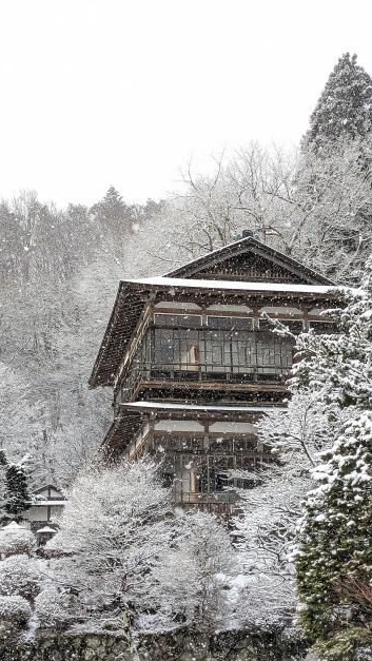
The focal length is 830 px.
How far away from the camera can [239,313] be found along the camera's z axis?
28494mm

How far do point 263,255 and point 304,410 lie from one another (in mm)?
12082

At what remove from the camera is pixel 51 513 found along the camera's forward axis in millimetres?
32645

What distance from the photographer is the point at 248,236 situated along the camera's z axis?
99.3 ft

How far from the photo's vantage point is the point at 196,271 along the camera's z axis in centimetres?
2943

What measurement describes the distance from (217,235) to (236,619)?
28.6m

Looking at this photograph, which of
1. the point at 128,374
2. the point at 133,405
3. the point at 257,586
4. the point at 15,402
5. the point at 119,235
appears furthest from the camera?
the point at 119,235

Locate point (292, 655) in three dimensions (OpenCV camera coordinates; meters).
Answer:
(2.45, 7.47, 19.05)

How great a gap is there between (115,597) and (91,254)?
3958cm

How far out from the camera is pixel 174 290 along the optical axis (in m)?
27.3

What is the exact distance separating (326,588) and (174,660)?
30.3 ft

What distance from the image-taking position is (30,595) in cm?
2028

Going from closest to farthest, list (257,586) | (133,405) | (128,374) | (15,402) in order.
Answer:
(257,586), (133,405), (128,374), (15,402)

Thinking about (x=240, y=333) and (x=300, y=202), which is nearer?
(x=240, y=333)

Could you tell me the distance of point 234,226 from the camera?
45.1 metres

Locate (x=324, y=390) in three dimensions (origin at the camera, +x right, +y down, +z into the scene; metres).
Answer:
(1.89, 0.82, 11.33)

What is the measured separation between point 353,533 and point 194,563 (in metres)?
9.05

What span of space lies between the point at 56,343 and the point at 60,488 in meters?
15.4

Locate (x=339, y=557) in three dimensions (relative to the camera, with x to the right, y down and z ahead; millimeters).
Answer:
(1990, 2930, 10699)

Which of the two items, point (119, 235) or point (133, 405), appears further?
point (119, 235)

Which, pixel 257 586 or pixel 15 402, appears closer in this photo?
pixel 257 586

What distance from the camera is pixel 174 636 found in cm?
1899

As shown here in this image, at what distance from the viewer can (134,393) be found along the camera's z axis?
1104 inches
